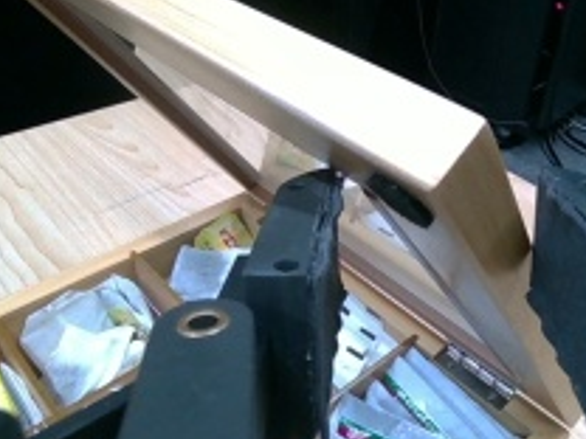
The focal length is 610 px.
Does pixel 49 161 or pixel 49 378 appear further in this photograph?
pixel 49 161

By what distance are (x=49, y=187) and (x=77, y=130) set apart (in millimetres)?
91

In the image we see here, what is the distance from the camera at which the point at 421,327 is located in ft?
0.969

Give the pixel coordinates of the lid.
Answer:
(212,46)

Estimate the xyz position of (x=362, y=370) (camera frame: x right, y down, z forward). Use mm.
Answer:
(34, 72, 298)

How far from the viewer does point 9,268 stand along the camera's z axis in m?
0.442

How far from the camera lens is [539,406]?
258 mm

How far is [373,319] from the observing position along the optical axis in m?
0.312

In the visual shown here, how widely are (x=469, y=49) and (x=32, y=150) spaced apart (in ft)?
4.611

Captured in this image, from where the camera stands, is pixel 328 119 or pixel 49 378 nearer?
pixel 328 119

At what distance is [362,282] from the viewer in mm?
317

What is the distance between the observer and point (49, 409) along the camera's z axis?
26.9 centimetres

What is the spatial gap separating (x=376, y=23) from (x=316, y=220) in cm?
162.7

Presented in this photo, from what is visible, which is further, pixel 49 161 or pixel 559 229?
pixel 49 161

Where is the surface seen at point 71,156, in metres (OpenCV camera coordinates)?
(-0.185, -0.056, 0.553)

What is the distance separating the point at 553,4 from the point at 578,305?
1673 millimetres

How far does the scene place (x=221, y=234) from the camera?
14.43 inches

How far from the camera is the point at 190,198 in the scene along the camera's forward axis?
50.5 cm
